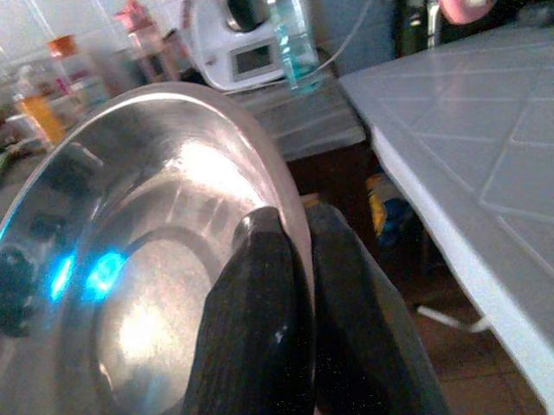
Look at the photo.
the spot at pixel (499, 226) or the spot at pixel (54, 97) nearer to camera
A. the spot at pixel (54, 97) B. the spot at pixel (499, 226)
B. the spot at pixel (499, 226)
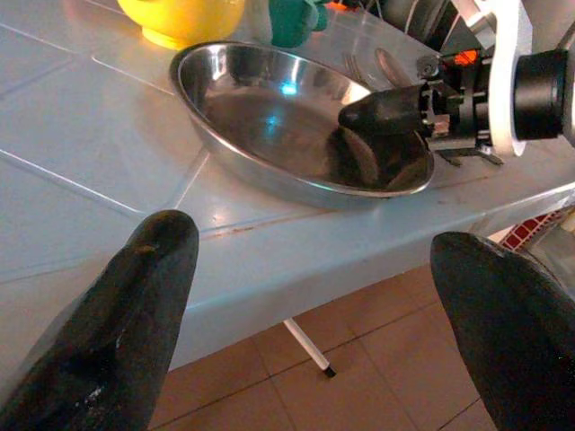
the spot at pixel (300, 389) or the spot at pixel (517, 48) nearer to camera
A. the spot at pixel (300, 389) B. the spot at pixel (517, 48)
B. the spot at pixel (517, 48)
